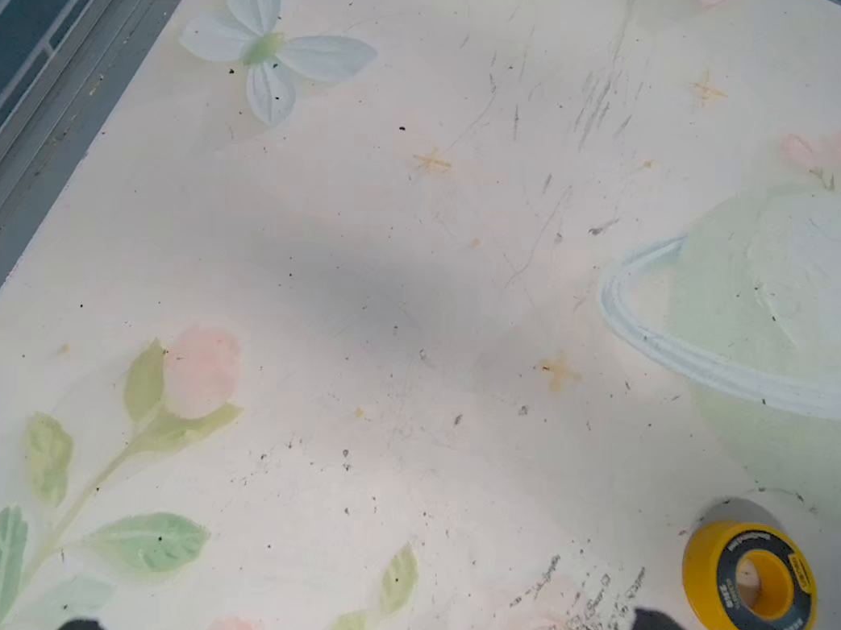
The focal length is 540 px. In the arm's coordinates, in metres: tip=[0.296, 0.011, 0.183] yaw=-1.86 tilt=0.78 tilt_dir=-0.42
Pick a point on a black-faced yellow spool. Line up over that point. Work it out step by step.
Black-faced yellow spool: pixel (747, 578)
Spot straight below the gripper: (317, 543)
Gap right in the picture ≈ 0.215 m
Gap up in the picture ≈ -0.017 m
Picture right, in the arm's axes = (cos(yaw), sin(yaw)) = (cos(-1.86), sin(-1.86)) = (-0.285, -0.958)
Picture up, in the arm's axes = (-sin(yaw), cos(yaw)) = (0.958, -0.285)
Move = gap right · picture right + gap up · picture up = 0.215 · (-0.285, -0.958) + (-0.017) · (0.958, -0.285) = (-0.078, -0.201) m
New position = tip + move = (0.296, 0.011) + (-0.078, -0.201) = (0.218, -0.190) m
Distance to move = √((-0.078)² + (-0.201)²) = 0.216 m
Lined up before moving (within 0.02 m)? 0.216 ≥ 0.02, so no
